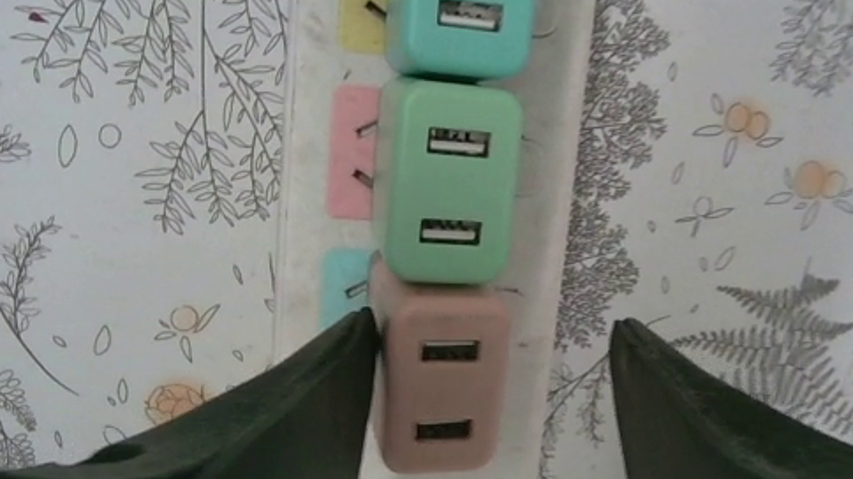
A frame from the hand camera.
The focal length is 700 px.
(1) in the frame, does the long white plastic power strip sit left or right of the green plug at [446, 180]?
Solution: right
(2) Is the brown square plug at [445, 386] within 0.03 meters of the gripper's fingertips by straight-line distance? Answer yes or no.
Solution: Yes.
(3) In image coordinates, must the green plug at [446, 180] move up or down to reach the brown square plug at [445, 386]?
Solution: down
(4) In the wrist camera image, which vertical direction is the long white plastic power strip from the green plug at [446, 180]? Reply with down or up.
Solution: up
